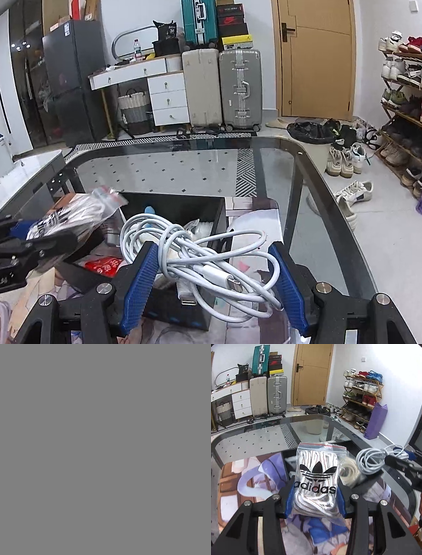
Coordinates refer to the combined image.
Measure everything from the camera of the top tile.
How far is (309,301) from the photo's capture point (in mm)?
65

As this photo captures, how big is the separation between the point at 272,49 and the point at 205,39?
0.762 metres

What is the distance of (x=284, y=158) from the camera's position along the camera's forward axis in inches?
19.76

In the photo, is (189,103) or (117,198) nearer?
(117,198)

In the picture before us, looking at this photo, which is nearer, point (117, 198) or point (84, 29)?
point (117, 198)

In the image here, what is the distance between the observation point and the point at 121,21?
182.1cm

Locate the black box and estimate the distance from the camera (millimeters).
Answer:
(189, 202), 236 millimeters

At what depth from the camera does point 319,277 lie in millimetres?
217

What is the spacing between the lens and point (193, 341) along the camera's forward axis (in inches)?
6.12

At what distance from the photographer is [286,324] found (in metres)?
0.160

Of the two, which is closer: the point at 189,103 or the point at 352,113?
the point at 189,103

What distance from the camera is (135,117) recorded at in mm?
2041

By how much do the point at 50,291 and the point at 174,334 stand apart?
18.4 cm

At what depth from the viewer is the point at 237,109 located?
180.7cm

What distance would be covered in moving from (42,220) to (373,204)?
1.278 m

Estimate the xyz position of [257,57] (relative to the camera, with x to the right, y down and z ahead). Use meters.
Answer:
(0.369, -0.933, 1.561)

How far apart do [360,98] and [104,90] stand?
9.161 feet

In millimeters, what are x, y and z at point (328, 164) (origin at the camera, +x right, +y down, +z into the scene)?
(706, -59, 1167)
